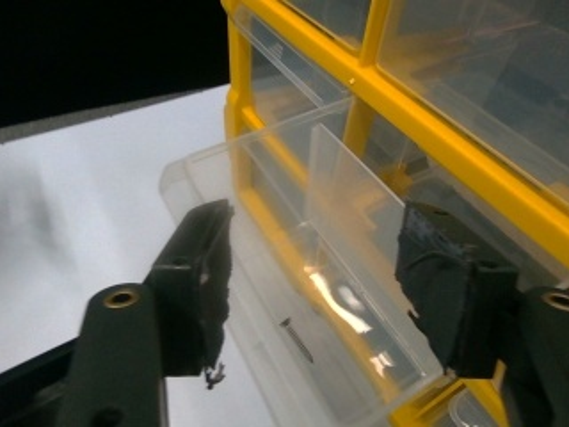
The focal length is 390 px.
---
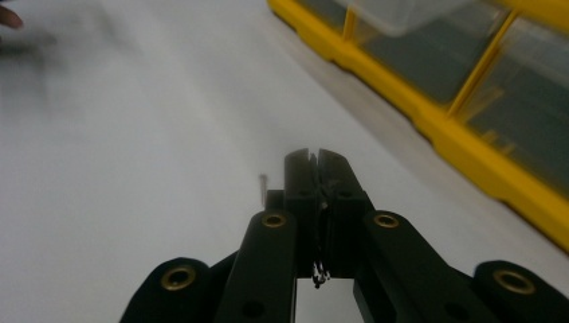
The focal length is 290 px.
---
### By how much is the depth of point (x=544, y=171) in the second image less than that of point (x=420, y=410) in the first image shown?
7.3 centimetres

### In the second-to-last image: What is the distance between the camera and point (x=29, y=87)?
about 89.3 centimetres

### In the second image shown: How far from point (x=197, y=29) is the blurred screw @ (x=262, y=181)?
about 22.6 centimetres

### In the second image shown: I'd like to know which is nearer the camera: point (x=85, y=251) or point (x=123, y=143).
point (x=85, y=251)

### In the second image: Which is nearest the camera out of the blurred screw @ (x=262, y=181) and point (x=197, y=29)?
the blurred screw @ (x=262, y=181)

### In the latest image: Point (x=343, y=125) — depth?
about 25.0 centimetres

